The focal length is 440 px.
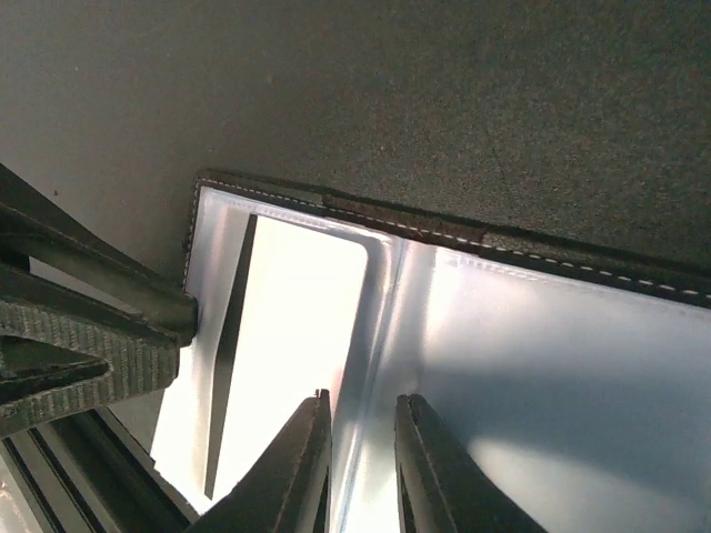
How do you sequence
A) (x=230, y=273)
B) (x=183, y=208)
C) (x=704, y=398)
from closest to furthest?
(x=704, y=398)
(x=230, y=273)
(x=183, y=208)

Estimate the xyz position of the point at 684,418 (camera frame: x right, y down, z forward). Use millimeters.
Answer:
(53, 24, 68)

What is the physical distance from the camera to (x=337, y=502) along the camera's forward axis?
10.1 centimetres

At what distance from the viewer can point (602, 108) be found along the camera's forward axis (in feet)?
0.250

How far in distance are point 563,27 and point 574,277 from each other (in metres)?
0.046

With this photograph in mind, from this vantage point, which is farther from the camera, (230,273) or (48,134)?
(48,134)

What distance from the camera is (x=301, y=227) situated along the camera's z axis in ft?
0.352

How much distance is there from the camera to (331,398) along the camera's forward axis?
0.101 m

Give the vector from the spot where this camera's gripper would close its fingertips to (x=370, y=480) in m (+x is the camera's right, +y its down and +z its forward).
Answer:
(0.002, 0.014, 0.001)

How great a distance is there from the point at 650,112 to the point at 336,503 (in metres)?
0.102

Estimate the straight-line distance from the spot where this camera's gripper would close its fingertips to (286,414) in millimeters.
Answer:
26

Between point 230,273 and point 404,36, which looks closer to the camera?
point 404,36

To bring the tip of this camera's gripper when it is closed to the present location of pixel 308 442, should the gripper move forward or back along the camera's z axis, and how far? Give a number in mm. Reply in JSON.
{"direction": "back", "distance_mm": 22}

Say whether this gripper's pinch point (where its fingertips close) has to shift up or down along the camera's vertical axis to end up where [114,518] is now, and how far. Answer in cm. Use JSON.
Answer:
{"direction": "down", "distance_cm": 7.4}

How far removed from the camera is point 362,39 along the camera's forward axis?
0.347 ft

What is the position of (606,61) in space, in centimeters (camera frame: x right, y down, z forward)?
(4.5, -3.6, 7.6)

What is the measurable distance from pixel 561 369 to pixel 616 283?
1.8cm

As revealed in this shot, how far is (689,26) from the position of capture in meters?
0.069

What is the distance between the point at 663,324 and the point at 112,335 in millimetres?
112

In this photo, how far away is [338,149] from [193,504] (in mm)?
121

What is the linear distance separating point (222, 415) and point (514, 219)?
3.86 inches

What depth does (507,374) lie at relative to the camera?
7.9cm

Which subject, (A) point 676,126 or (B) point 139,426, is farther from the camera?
(B) point 139,426

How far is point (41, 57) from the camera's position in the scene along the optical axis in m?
0.224

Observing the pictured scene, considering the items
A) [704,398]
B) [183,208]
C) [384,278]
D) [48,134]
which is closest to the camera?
[704,398]

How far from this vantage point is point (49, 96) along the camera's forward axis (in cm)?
21.9

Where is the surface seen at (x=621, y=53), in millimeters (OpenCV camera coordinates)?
(47, -37, 74)
